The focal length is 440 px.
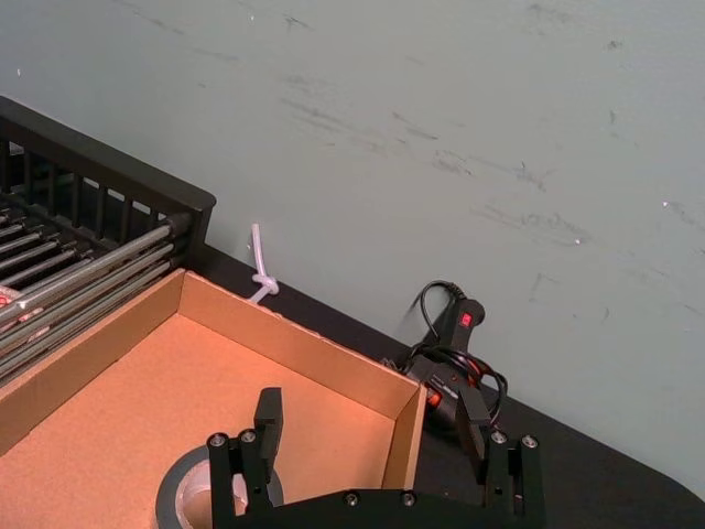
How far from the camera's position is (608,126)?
0.30 m

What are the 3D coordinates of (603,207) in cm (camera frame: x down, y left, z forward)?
(-4.7, -18.4, 32.0)

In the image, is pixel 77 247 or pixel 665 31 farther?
pixel 77 247

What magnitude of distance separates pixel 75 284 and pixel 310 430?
0.540 feet

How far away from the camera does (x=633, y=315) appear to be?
344 millimetres

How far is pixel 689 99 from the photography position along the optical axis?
0.28 m

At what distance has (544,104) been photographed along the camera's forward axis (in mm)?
306

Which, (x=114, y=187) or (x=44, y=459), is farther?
(x=114, y=187)

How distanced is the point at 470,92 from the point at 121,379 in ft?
1.01

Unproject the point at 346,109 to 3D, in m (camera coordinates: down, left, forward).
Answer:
(-0.130, 0.007, 0.348)

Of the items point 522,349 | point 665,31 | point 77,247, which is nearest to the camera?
point 665,31

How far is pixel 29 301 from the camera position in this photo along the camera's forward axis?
0.20 metres

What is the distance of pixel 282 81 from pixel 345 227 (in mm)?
132

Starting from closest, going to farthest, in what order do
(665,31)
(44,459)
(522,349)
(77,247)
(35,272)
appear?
(44,459), (665,31), (35,272), (77,247), (522,349)

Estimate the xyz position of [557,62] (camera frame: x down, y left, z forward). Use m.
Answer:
(-0.143, -0.138, 0.294)

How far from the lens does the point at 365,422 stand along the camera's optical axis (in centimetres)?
31.0

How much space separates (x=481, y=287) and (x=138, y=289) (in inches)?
10.51

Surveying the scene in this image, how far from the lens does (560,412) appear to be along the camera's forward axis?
0.40 meters

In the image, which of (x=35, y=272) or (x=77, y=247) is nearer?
(x=35, y=272)

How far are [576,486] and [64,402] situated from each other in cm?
35.8

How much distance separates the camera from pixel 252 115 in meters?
0.37

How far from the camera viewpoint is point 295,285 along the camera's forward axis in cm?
42.5

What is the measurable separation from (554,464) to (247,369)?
0.25 meters
